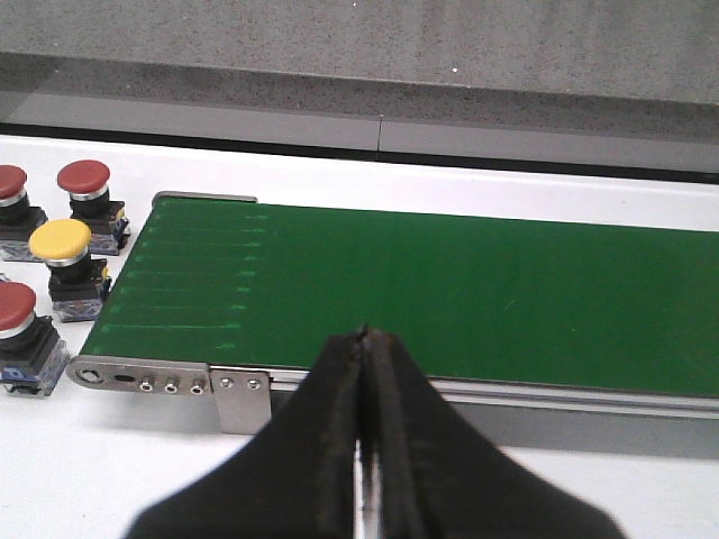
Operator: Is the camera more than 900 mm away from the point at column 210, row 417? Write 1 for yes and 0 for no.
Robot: 0
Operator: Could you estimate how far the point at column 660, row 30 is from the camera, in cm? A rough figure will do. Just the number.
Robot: 67
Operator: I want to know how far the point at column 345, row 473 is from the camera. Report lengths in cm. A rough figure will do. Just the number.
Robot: 7
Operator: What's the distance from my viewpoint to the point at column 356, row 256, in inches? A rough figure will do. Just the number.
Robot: 15
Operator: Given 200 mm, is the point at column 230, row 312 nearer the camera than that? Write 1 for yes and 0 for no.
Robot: 0
